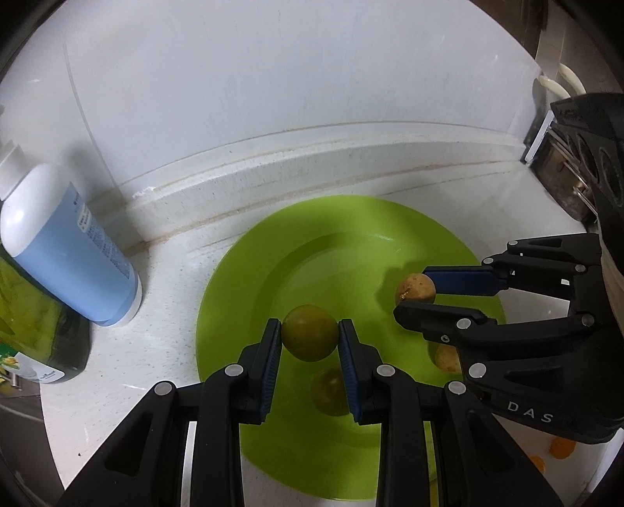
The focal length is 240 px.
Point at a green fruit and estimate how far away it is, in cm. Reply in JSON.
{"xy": [308, 330], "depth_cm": 10.9}
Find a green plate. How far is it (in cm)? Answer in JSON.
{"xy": [341, 254], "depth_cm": 18.2}
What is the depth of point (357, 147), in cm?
21.0
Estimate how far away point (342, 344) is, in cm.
10.4
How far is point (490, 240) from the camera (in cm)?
21.0
